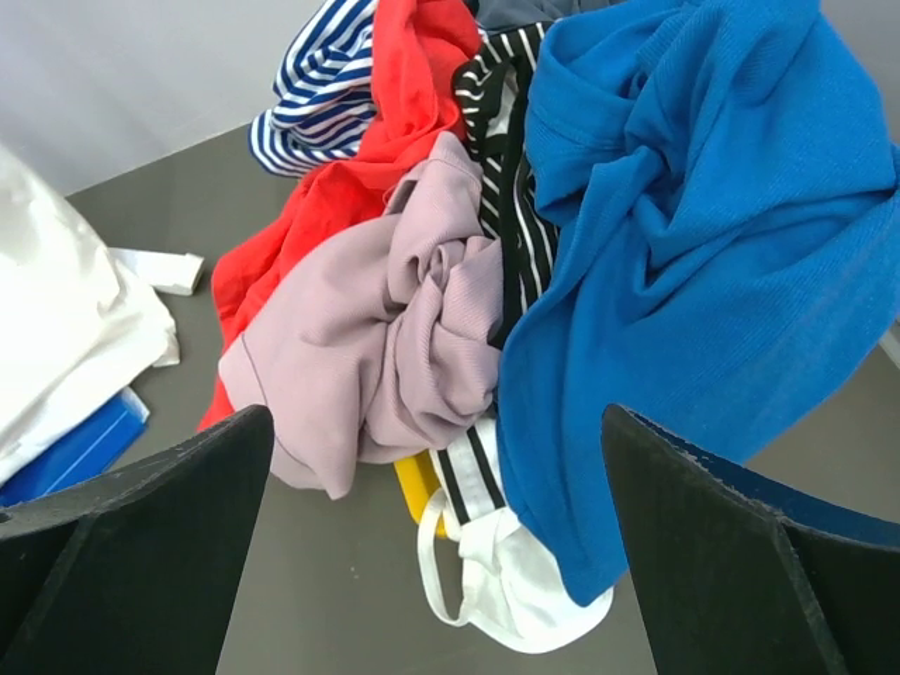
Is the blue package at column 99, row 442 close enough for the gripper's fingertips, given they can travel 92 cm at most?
Yes
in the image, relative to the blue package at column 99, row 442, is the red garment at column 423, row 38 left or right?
right
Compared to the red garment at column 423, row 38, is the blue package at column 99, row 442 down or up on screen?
down
